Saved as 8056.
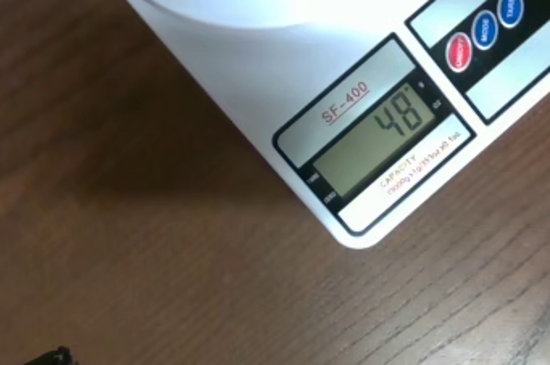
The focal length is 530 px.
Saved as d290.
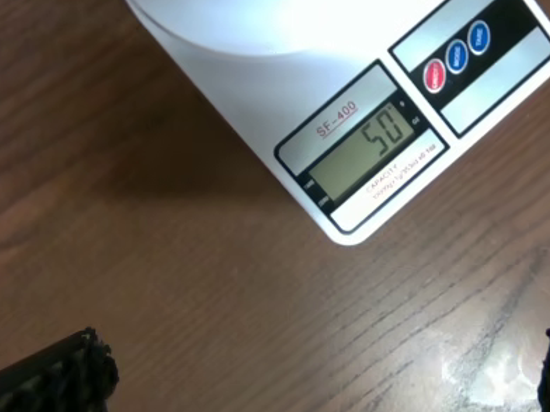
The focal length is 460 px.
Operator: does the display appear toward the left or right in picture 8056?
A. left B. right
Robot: B
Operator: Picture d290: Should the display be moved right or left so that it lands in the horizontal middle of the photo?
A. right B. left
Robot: B
